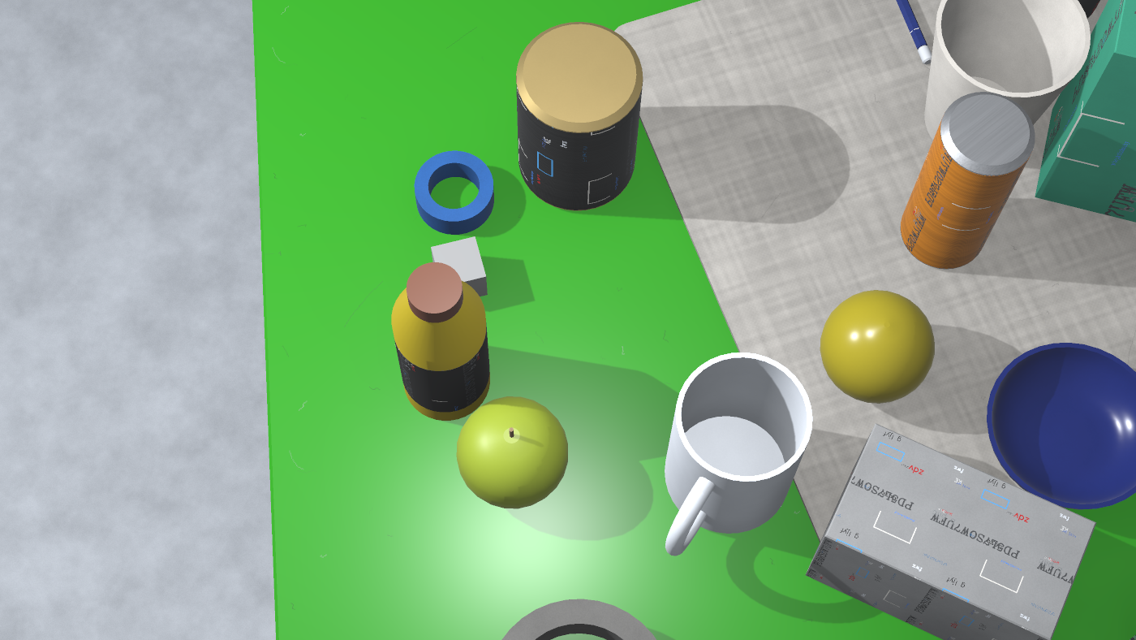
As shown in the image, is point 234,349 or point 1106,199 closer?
point 1106,199

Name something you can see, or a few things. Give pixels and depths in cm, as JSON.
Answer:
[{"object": "box", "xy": [949, 545], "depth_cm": 98.4}, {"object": "bowl", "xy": [1067, 425], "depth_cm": 109.4}]

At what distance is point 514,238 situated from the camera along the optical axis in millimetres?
1145

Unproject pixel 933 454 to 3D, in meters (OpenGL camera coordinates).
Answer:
(0.200, -0.074, -1.004)

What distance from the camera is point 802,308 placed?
3.694ft

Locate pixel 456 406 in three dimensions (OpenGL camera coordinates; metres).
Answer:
(-0.066, -0.051, -1.078)

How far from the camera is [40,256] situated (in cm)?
198.7

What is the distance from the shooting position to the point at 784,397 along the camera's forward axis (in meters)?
1.029

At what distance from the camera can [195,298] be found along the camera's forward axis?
197.0 cm

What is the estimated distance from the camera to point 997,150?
101.8cm

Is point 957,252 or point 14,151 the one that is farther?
point 14,151

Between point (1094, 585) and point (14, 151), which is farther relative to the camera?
point (14, 151)

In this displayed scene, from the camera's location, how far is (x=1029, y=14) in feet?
3.684

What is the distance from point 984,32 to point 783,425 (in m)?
0.291

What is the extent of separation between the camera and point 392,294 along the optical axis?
1.129m

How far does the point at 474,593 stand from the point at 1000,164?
384mm

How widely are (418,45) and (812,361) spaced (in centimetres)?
33.2

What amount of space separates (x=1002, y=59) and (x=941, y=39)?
0.105m
